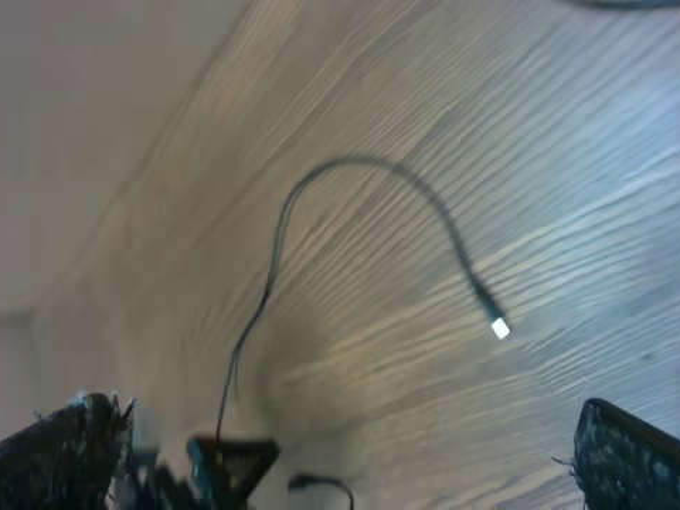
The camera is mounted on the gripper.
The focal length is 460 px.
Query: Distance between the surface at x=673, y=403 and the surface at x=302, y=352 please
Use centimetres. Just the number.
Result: 33.3
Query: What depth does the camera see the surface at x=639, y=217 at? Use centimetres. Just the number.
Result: 29.6
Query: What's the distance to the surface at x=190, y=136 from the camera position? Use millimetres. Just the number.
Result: 599
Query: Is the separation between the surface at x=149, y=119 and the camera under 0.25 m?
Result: Nope
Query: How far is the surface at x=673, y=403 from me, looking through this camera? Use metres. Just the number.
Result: 0.291
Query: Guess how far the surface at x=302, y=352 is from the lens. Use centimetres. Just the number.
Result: 50.1
